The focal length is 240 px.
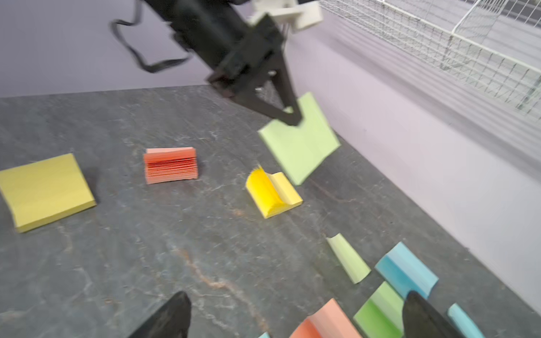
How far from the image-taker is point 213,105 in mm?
637

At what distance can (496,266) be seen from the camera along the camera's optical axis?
42.0 cm

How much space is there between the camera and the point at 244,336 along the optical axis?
11.42 inches

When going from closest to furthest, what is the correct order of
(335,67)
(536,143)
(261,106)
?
(261,106) → (536,143) → (335,67)

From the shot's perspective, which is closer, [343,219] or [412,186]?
[343,219]

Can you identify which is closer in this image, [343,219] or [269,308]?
[269,308]

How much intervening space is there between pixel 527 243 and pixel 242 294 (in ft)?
1.573

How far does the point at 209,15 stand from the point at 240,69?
0.044 meters

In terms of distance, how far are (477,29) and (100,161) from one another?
67.3 cm

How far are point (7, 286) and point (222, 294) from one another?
225 mm

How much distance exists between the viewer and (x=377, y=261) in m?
0.393

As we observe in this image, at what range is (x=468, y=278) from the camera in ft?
1.305

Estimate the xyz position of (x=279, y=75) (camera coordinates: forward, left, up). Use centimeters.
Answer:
(23.2, -1.0, 8.3)

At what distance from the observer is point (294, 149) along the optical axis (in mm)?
269

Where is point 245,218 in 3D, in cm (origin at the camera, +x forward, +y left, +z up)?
(41.1, 3.9, -7.6)

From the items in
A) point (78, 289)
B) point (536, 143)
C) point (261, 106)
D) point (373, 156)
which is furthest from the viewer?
point (373, 156)

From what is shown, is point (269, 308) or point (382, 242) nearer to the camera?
point (269, 308)

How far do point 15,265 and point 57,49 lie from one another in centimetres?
44.2

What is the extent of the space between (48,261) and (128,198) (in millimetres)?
111

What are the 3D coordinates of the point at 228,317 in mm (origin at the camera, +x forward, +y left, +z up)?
(302, 49, -168)

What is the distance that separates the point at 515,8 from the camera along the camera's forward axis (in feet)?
1.126

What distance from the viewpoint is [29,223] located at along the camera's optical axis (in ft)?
1.097

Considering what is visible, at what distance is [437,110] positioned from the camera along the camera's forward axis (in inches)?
18.40
